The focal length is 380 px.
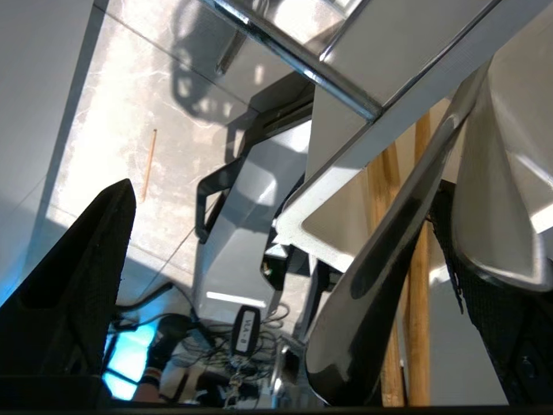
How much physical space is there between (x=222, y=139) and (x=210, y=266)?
0.29 meters

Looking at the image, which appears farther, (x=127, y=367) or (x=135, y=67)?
(x=127, y=367)

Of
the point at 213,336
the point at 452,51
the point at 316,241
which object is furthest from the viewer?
the point at 213,336

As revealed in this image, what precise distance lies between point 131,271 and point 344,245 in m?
1.23

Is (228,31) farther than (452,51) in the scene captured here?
Yes

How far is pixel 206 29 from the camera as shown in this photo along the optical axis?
0.69 metres

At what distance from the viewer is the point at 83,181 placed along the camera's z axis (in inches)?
38.83

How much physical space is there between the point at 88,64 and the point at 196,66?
23.0 centimetres

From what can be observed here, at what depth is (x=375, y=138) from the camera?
121 mm

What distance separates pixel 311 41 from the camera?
0.68m

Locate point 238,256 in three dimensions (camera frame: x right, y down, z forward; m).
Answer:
(-0.077, 0.094, 0.718)

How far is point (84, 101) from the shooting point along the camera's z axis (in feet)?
2.67

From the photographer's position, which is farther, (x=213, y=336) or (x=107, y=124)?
(x=213, y=336)

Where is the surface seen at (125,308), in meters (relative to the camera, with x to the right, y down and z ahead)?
(-0.609, 0.403, 1.446)

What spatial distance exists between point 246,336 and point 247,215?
0.910 ft

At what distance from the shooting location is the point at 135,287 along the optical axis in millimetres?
1332

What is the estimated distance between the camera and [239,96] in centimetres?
77.5

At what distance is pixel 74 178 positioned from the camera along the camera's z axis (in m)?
0.98

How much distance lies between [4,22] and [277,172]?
378 mm

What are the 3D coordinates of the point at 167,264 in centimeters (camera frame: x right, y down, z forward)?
(-36.5, 19.0, 121.0)

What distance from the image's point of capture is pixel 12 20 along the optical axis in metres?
0.38

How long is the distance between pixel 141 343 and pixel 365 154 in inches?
69.36

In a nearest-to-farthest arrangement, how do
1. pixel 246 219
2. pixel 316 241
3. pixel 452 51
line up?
pixel 452 51 → pixel 316 241 → pixel 246 219
